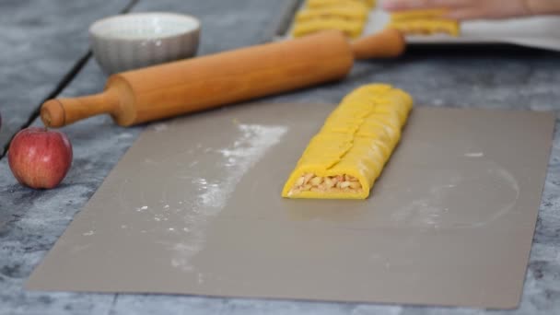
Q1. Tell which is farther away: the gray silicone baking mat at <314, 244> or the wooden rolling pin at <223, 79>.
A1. the wooden rolling pin

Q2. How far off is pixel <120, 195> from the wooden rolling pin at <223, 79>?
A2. roughly 0.30 meters

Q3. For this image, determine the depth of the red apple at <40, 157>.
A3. roughly 1.48 meters

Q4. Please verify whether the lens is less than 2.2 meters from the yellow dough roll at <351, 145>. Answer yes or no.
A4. yes

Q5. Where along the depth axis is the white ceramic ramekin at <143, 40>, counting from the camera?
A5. roughly 1.76 meters

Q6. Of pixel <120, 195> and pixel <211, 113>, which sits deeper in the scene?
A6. pixel <211, 113>

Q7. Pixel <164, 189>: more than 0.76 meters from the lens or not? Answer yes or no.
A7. yes

